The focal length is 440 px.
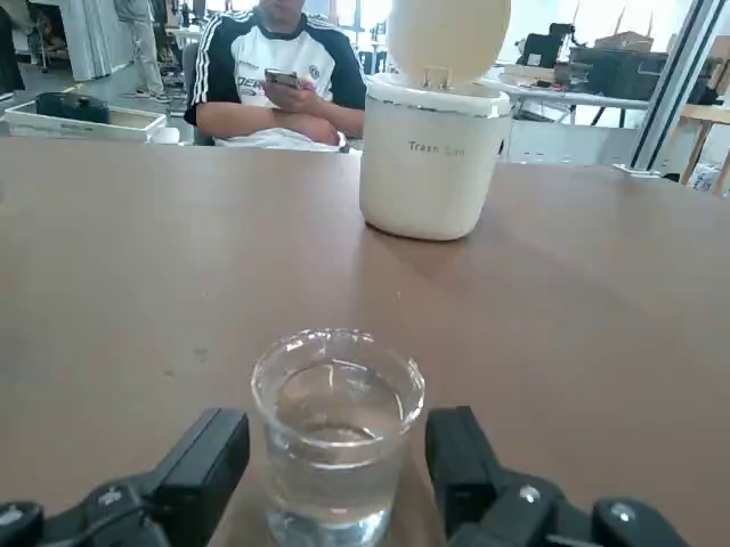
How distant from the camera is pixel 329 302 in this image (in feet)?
1.049

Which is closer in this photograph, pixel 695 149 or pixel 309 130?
pixel 309 130

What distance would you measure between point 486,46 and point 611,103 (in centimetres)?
229.9

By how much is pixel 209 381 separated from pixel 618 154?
286.1 centimetres

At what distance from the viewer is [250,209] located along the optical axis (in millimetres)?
457

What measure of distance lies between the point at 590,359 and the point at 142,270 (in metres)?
0.326

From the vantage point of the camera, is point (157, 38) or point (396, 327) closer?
point (396, 327)

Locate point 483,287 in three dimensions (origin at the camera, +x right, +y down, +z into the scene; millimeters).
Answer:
(94, 8, 363)

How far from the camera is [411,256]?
1.313 ft

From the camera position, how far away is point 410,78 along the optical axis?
0.454 meters

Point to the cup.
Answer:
[337, 433]

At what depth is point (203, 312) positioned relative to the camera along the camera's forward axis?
0.960 ft

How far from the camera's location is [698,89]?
98.71 inches

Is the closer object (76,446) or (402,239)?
(76,446)

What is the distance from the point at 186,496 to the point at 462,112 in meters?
0.339

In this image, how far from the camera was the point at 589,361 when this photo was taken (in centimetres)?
29.1

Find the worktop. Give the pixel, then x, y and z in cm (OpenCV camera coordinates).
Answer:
(593, 296), at (18.9, 1.6, 36.9)

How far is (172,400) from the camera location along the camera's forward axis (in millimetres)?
225

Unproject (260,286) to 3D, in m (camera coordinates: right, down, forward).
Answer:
(-0.080, 0.006, 0.329)
